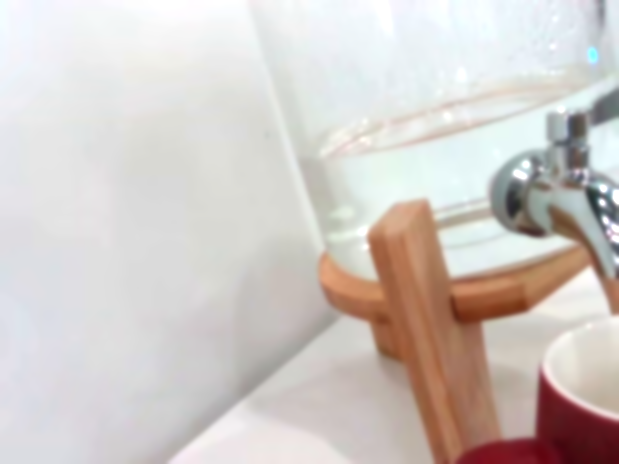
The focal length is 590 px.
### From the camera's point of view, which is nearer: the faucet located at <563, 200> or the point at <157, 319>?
the faucet located at <563, 200>

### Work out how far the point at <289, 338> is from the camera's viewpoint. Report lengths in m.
0.472 m

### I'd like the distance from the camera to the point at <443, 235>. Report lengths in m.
0.246 m

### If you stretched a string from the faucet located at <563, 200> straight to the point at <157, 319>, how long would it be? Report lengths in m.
0.263 m

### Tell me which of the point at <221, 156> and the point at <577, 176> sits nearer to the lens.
the point at <577, 176>

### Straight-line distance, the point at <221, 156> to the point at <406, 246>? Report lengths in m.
0.241 m

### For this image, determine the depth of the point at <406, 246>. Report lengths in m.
0.209 m

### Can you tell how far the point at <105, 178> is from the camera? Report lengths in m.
0.353 m

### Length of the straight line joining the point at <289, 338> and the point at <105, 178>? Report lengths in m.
0.199 m

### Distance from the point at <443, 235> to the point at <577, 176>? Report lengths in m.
0.061 m

